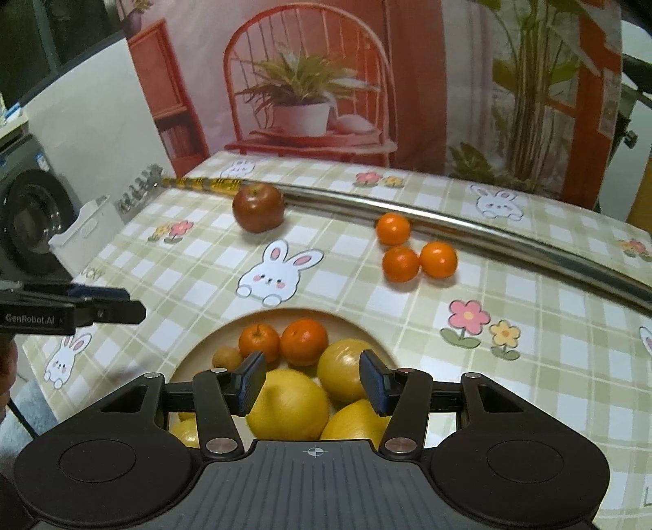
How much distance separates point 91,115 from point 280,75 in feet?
3.792

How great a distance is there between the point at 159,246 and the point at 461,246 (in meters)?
0.468

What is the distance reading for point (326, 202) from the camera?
1.429 feet

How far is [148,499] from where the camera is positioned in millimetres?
38

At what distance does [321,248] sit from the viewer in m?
0.393

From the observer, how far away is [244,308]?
1.149 feet

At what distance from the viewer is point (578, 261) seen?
10.67 inches

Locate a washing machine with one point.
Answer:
(25, 220)

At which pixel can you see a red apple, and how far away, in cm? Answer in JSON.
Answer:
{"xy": [258, 207], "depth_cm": 40.4}

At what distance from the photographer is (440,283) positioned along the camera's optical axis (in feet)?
1.063

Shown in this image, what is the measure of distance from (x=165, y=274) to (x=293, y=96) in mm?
570

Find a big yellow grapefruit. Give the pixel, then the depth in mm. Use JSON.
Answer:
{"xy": [287, 404], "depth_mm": 201}

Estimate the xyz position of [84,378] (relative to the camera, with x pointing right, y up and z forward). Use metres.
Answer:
(-0.310, -0.124, 0.309)

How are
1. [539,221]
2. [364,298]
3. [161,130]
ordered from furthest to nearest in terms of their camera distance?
[161,130] > [539,221] > [364,298]

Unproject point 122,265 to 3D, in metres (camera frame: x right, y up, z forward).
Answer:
(-0.339, 0.036, 0.459)

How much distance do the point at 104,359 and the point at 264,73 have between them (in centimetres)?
74.2

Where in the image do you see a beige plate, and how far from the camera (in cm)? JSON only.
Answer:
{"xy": [204, 347], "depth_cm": 28.9}

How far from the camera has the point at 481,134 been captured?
57.2 centimetres

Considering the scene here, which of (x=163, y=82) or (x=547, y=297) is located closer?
(x=547, y=297)

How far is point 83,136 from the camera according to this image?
109.9 centimetres

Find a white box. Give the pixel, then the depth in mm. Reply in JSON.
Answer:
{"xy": [88, 230], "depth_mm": 1071}

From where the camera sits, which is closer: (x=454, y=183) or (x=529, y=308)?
(x=529, y=308)
